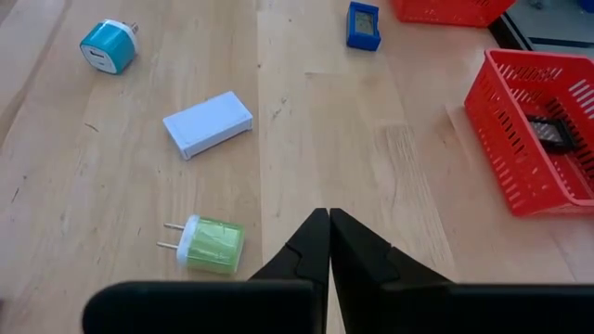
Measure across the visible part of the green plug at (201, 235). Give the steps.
Actual size ≈ 3.0 cm
Endpoints: (194, 267), (206, 218)
Size in pixels = √((206 - 194)² + (267 - 218)²) = 50 px
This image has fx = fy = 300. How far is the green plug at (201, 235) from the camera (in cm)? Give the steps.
Distance = focal length × actual size / size in pixels = 300 × 3.0 / 50 = 18.0 cm
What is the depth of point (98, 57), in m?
0.25
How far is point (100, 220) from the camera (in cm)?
20.1
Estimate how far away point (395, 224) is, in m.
0.23
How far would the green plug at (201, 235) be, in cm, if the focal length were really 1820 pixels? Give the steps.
Distance = focal length × actual size / size in pixels = 1820 × 3.0 / 50 = 109.2 cm
